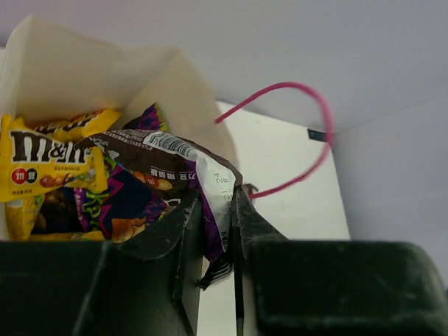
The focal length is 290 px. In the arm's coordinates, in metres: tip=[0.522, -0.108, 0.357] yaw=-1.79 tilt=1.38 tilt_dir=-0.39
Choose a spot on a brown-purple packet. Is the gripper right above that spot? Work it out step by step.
Brown-purple packet: pixel (165, 152)
Where the gripper would land: (65, 254)
Gap right in the picture ≈ -0.027 m (measured parallel to the ground, though from here the point appears right of the landing spot)
Gap up in the picture ≈ 0.020 m
Picture right, in the arm's axes = (cos(yaw), sin(yaw)) = (cos(-1.79), sin(-1.79)) = (-0.217, -0.976)
Picture up, in the arm's axes = (-sin(yaw), cos(yaw)) = (0.976, -0.217)
Move = gap right × picture right + gap up × picture up = -0.027 × (-0.217, -0.976) + 0.020 × (0.976, -0.217) = (0.025, 0.022) m
New position = tip + move = (0.522, -0.108) + (0.025, 0.022) = (0.547, -0.086) m
Distance to move = √(0.025² + 0.022²) = 0.033 m
Lined up (within 0.02 m)? 0.033 ≥ 0.02, so no
